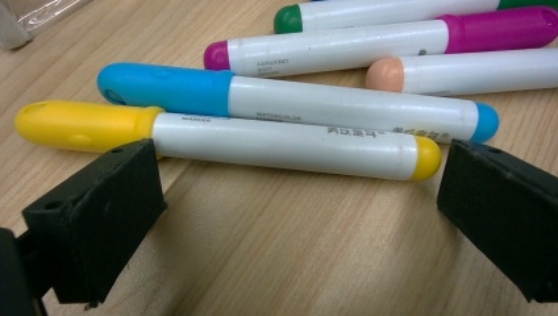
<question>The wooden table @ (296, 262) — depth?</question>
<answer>0.088 m</answer>
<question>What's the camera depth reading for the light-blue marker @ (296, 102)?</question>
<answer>0.093 m</answer>
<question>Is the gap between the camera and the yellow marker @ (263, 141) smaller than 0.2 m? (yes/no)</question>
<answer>yes</answer>
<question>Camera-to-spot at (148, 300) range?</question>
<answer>0.083 m</answer>
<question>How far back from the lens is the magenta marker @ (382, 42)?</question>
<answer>0.103 m</answer>
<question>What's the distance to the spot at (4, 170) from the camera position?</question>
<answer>0.098 m</answer>
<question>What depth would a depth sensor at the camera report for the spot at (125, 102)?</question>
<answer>0.097 m</answer>
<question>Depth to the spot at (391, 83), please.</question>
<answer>0.098 m</answer>
